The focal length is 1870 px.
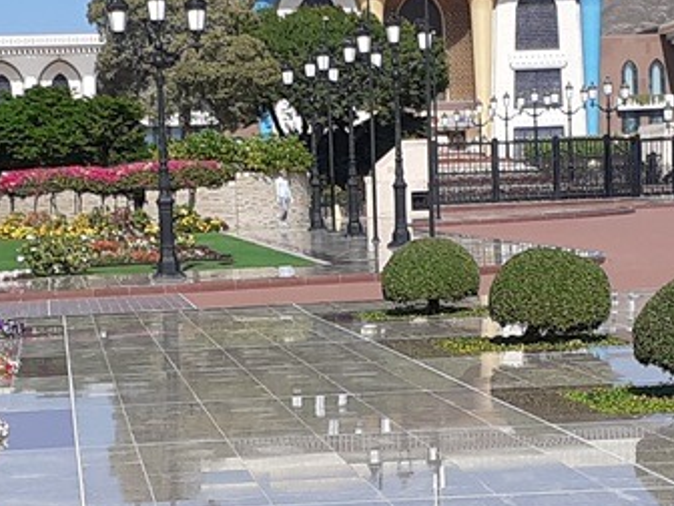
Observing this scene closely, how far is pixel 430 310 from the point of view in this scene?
22.3 meters

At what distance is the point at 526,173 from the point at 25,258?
31.6 meters

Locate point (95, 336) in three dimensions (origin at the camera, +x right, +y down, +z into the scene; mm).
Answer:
(-2721, 937, 20947)

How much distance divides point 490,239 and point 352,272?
326 inches

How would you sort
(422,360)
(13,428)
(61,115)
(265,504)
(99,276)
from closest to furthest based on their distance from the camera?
(265,504) < (13,428) < (422,360) < (99,276) < (61,115)

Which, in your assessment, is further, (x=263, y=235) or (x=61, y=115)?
(x=61, y=115)

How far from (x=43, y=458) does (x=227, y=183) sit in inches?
1651

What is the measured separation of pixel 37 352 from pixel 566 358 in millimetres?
5692

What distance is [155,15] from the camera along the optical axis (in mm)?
28756

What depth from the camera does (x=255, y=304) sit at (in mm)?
25333

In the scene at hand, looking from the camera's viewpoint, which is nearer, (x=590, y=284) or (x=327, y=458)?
(x=327, y=458)

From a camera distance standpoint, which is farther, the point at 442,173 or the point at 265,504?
the point at 442,173

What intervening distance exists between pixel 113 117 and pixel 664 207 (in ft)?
57.0

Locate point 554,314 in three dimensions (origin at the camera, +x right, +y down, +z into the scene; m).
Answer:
(2.00, 0.56, 17.21)

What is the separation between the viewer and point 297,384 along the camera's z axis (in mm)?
15489

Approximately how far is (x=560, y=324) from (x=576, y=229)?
89.3 feet

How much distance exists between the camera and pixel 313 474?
1079cm

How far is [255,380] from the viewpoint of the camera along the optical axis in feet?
52.2

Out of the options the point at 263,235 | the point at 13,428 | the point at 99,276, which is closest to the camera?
the point at 13,428

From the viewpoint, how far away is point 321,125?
62.1 m

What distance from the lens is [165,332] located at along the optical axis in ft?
69.8

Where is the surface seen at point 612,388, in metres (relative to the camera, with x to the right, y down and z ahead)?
(2.10, 1.03, 14.26)

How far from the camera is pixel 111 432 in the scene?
12842 mm
